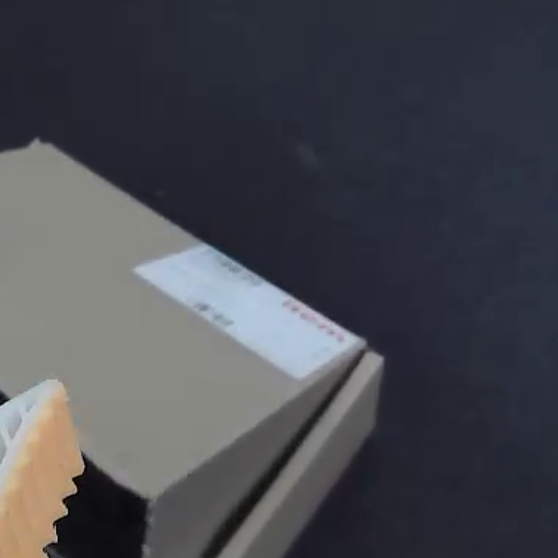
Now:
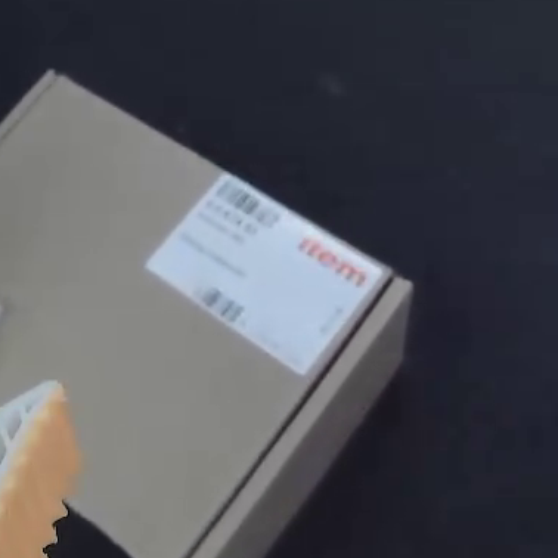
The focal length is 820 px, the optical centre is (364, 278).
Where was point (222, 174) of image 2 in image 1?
[201, 244]
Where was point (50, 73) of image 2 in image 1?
[36, 141]
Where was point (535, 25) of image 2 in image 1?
[507, 92]
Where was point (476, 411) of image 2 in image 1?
[445, 472]
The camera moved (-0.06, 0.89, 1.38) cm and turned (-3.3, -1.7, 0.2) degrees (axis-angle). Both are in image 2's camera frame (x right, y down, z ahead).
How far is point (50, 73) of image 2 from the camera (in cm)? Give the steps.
Match in image 1: (36, 141)
Lens distortion: too large to triangulate
Estimated depth: about 30.8 cm
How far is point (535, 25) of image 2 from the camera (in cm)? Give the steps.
Match in image 1: (507, 92)
Lens distortion: too large to triangulate
Estimated depth: about 43.8 cm
